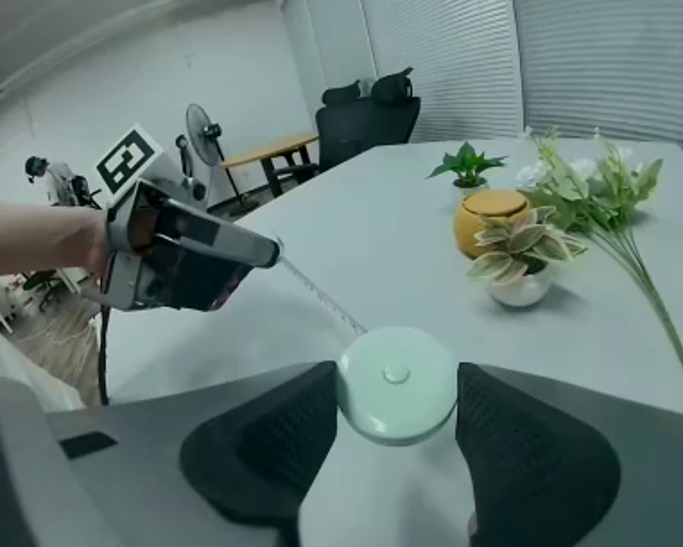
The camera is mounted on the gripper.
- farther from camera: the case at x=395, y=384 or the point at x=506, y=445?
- the case at x=395, y=384
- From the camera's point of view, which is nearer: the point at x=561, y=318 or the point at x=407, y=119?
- the point at x=561, y=318
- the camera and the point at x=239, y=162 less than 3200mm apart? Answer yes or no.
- yes
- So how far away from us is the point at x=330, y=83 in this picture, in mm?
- about 2275mm
